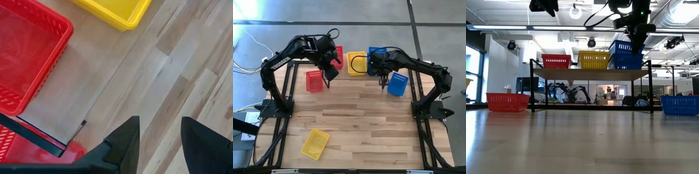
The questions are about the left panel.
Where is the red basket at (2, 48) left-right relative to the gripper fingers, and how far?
Left: 191 mm
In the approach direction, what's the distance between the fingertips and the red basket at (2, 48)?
About 150 mm
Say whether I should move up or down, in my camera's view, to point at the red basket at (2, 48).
Up
